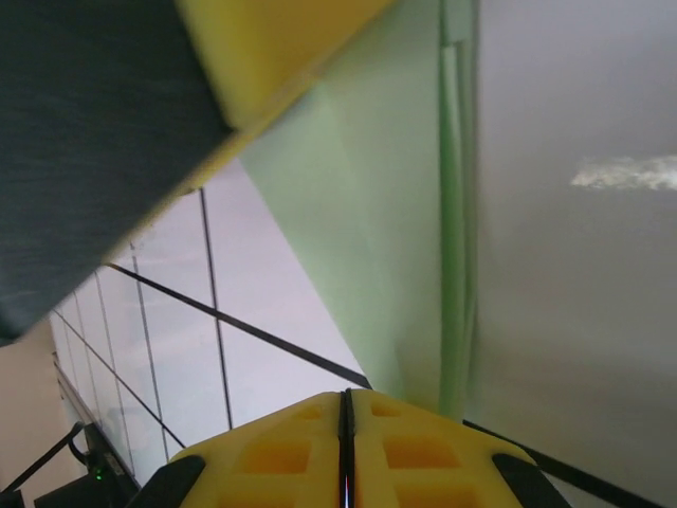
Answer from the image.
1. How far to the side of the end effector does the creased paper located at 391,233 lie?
1.1 centimetres to the right
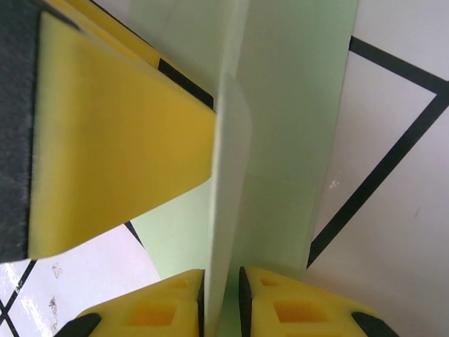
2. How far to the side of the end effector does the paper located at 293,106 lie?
2.2 centimetres to the right
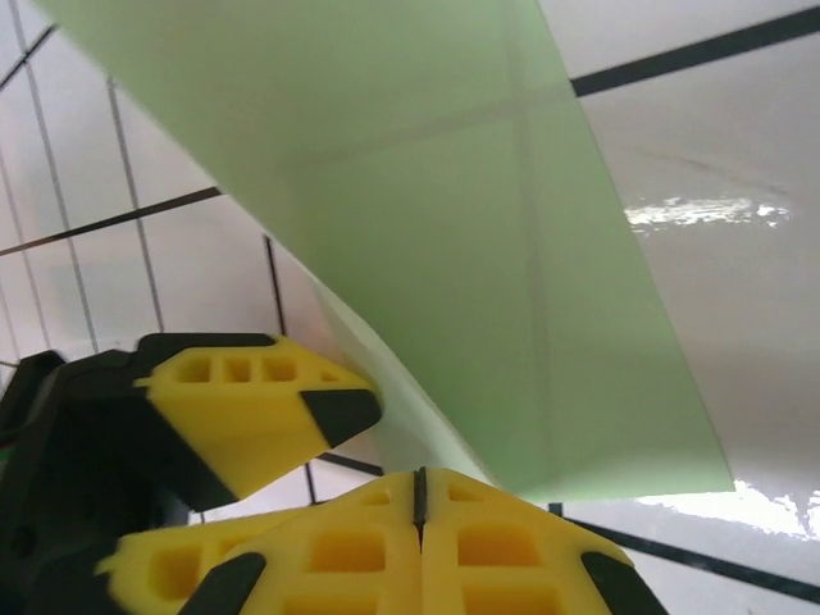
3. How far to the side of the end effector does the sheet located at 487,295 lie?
1.7 centimetres to the right
